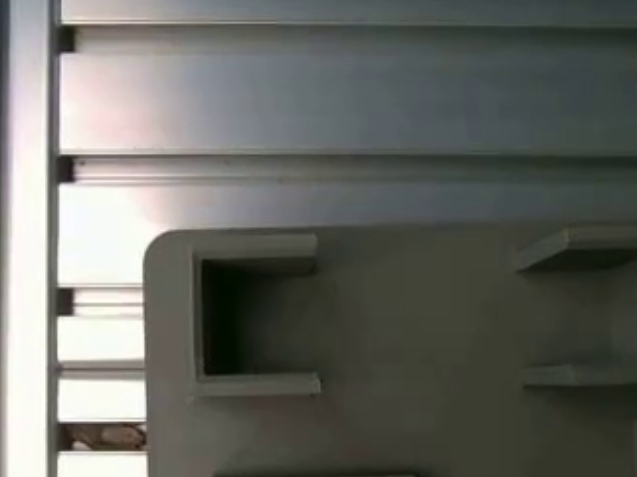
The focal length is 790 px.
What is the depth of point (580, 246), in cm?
18.9
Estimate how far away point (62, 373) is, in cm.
23.2
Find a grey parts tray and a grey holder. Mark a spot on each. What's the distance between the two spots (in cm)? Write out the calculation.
Grey parts tray: pixel (392, 400), depth ≈ 22.3 cm
Grey holder: pixel (626, 278), depth ≈ 21.4 cm
Gap in the image plane ≈ 7.1 cm
Depth gap = 22.3 − 21.4 = 0.9 cm
Straight-line distance = √(gap in the image plane² + depth gap²) = √(7.1² + 0.9²) = 7.2 cm
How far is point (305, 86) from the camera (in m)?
0.234
